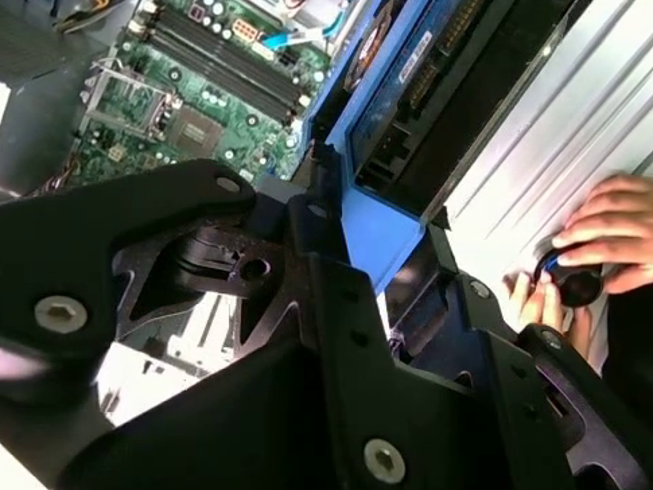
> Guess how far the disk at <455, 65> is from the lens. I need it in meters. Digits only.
0.129
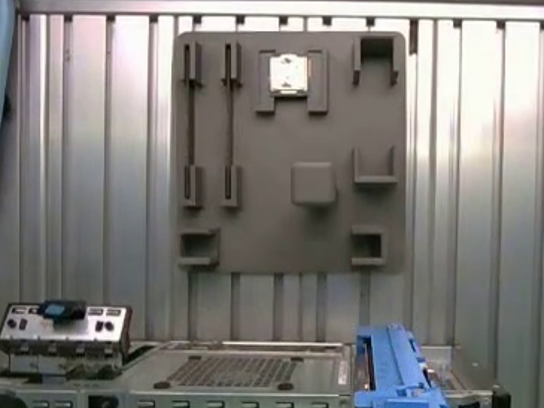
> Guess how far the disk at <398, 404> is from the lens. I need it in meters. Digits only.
0.150
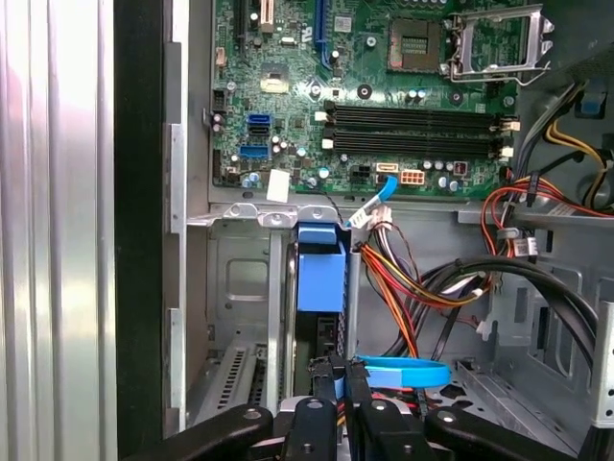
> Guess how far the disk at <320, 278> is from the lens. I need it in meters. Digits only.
0.173
